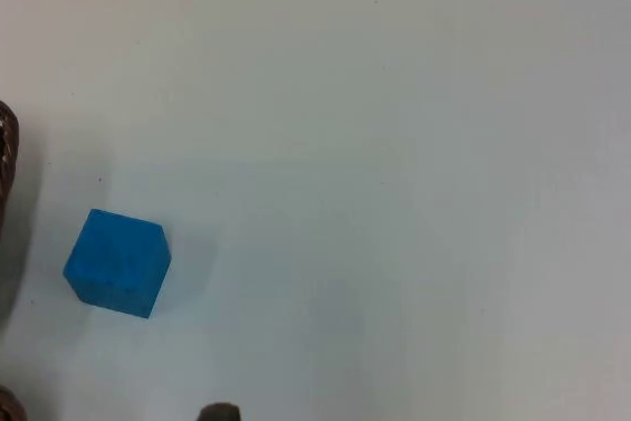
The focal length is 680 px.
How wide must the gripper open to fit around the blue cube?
I'd say 2.5 inches.
